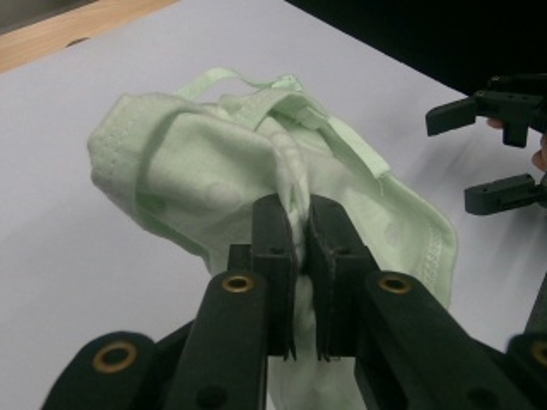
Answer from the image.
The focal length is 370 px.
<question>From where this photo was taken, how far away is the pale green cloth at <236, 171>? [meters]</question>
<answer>Somewhere near 0.108 metres.</answer>
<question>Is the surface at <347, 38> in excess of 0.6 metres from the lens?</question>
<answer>no</answer>
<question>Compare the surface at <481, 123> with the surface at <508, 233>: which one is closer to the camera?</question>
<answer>The surface at <508, 233>, it seems.</answer>
